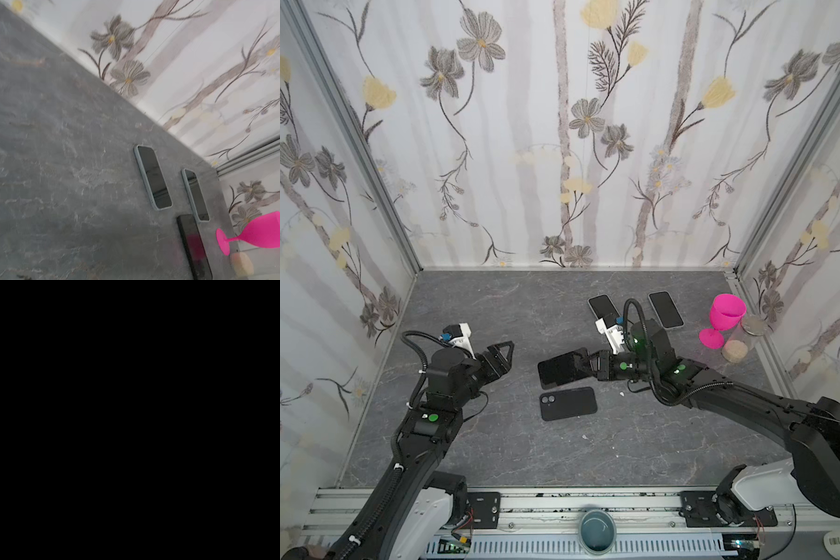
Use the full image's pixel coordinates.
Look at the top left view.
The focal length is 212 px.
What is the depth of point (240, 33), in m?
0.51
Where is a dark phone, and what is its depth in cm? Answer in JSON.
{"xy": [193, 249], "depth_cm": 49.4}
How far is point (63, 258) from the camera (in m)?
0.28
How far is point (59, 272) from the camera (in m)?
0.27
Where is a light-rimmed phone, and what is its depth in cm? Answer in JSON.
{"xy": [154, 181], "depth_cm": 48.9}
